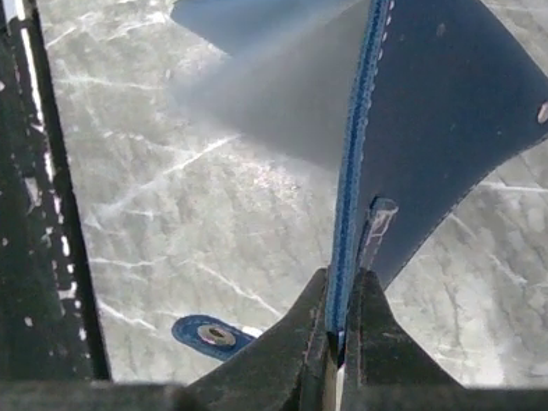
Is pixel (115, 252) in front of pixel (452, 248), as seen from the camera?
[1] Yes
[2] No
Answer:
2
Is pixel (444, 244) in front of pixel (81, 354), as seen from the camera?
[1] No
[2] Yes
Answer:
2
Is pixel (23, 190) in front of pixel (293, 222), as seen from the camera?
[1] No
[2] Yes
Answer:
1
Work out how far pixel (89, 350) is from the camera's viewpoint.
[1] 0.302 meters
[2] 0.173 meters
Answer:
1
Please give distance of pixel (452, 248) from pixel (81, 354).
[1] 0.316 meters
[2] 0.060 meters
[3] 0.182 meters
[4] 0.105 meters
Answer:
3
